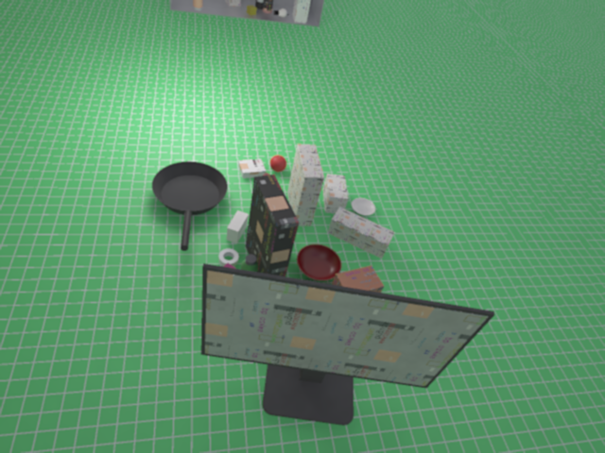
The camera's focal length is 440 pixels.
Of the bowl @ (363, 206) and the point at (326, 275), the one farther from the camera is the bowl @ (363, 206).
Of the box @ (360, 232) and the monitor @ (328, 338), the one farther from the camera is the box.
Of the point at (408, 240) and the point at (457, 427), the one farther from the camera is the point at (408, 240).
